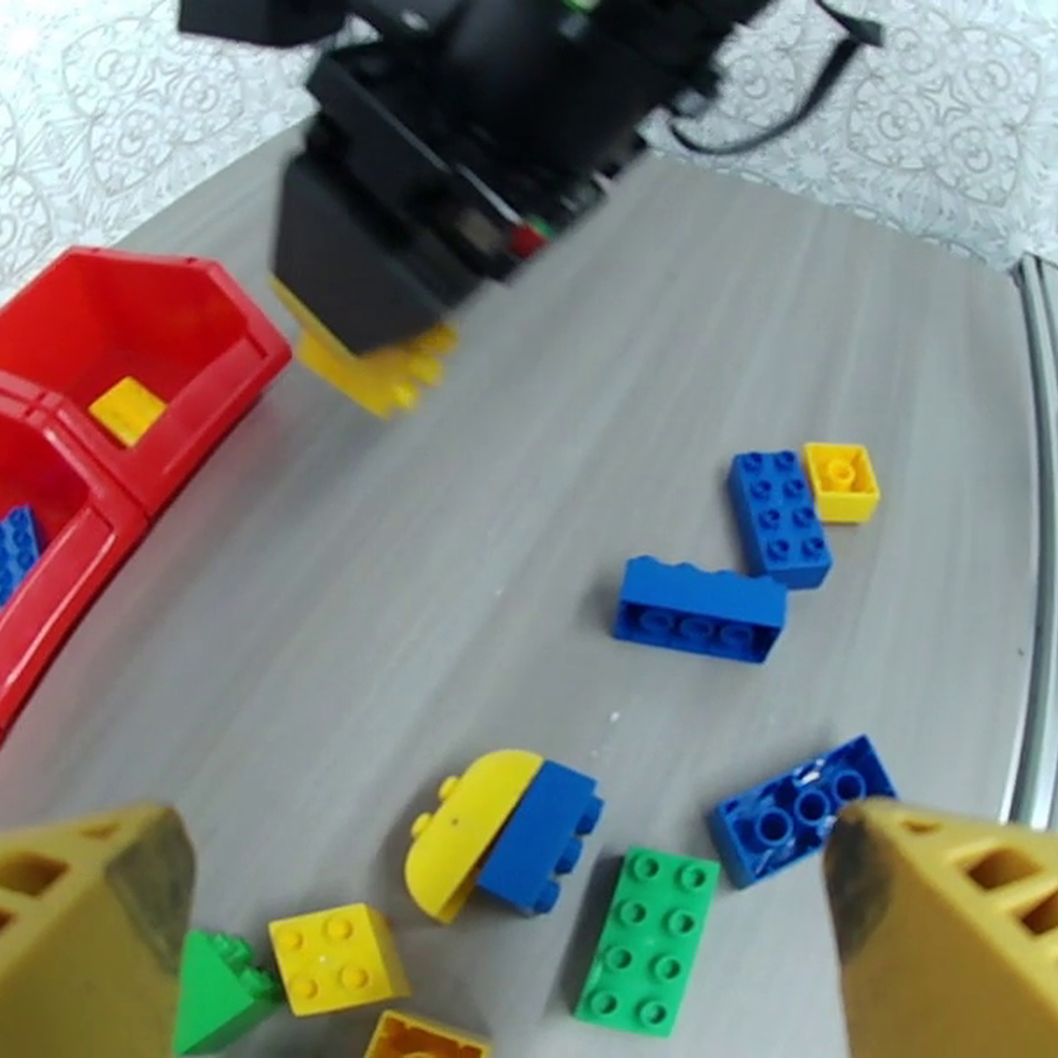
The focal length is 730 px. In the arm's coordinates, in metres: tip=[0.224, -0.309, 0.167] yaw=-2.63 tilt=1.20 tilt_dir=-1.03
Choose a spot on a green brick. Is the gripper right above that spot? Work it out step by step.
Green brick: at (651, 942)
Going straight down, the gripper lands at: (524, 961)
Error right in the image ≈ 0.040 m
Error up in the image ≈ 0.003 m
Image right, in the arm's axes = (cos(yaw), sin(yaw)) = (cos(-2.63), sin(-2.63)) = (-0.872, -0.490)
Image up, in the arm's axes = (-sin(yaw), cos(yaw)) = (0.490, -0.872)
Move = error right × image right + error up × image up = 0.040 × (-0.872, -0.490) + 0.003 × (0.490, -0.872) = (-0.033, -0.022) m
New position = tip + move = (0.224, -0.309) + (-0.033, -0.022) = (0.191, -0.331) m
Length of the move = √((-0.033)² + (-0.022)²) = 0.040 m
Lined up (within 0.02 m)? 0.040 ≥ 0.02, so no
